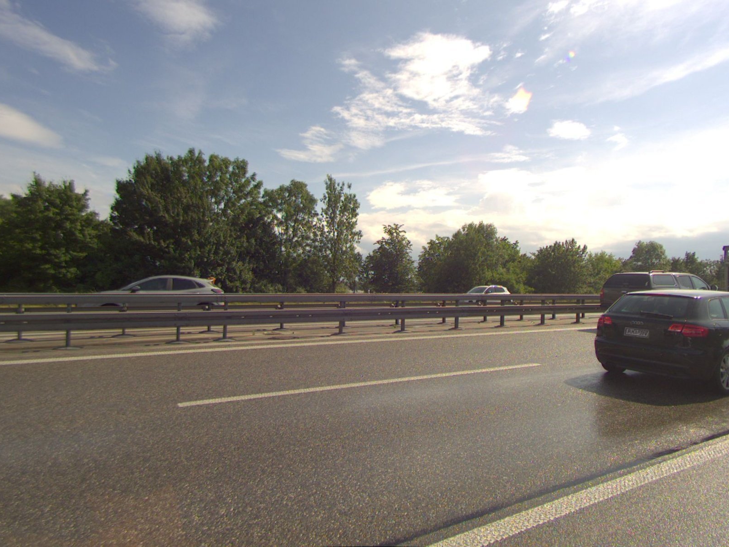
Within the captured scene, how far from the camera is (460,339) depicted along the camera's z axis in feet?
34.6

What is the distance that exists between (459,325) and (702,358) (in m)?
7.92

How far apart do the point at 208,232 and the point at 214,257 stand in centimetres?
349

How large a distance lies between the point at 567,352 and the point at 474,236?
39.8 m

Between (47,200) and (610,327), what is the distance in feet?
115

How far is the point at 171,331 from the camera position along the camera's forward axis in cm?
1146

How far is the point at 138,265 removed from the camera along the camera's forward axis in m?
31.1

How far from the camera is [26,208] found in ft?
98.5

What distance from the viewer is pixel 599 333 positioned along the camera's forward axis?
6.76m

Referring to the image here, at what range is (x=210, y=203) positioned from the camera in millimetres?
32955

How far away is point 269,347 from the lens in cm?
885

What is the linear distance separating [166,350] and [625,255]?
7839cm

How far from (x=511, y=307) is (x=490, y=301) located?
2.77m

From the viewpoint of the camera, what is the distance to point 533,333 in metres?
11.9

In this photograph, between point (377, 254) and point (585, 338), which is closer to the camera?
point (585, 338)

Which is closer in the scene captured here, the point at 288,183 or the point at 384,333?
the point at 384,333

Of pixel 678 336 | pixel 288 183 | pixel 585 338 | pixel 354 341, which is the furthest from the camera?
pixel 288 183

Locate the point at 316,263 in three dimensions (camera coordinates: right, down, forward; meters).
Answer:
(-4.19, -0.81, 39.66)

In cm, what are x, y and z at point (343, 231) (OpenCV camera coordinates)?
(-187, -354, 3990)

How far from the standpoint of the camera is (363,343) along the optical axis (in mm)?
9593

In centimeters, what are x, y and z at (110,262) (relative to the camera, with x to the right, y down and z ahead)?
(-1730, -69, 3084)

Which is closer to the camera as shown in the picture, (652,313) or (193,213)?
(652,313)

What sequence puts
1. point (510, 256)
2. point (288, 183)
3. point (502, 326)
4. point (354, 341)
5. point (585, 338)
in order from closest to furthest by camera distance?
point (585, 338) < point (354, 341) < point (502, 326) < point (288, 183) < point (510, 256)
